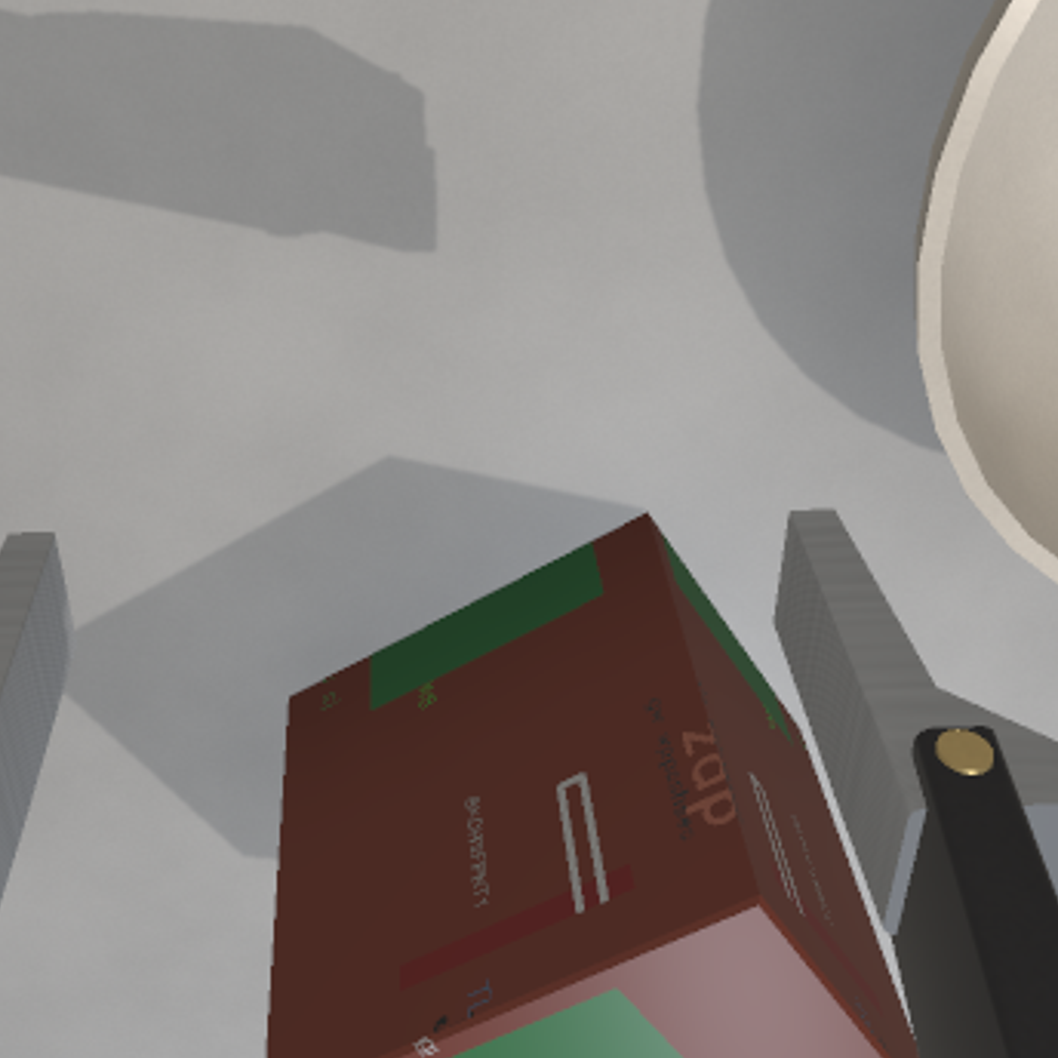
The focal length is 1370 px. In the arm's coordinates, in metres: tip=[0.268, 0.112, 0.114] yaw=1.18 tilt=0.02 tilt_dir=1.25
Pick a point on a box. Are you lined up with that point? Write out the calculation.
Box: at (570, 868)
Going straight down, the gripper lands at: (406, 283)
Error right in the picture ~ 0.019 m
Error up in the picture ~ -0.058 m
Picture right, in the arm's axes = (cos(yaw), sin(yaw)) = (cos(1.18), sin(1.18)) = (0.381, 0.925)
Picture up, in the arm's axes = (-sin(yaw), cos(yaw)) = (-0.925, 0.381)
Move = error right * picture right + error up * picture up = 0.019 * (0.381, 0.925) + (-0.058) * (-0.925, 0.381) = (0.061, -0.005) m
New position = tip + move = (0.268, 0.112) + (0.061, -0.005) = (0.329, 0.107) m
Distance to move = sqrt(0.061**2 + (-0.005)**2) = 0.061 m
Lined up (within 0.02 m)? 0.061 >= 0.02, so no
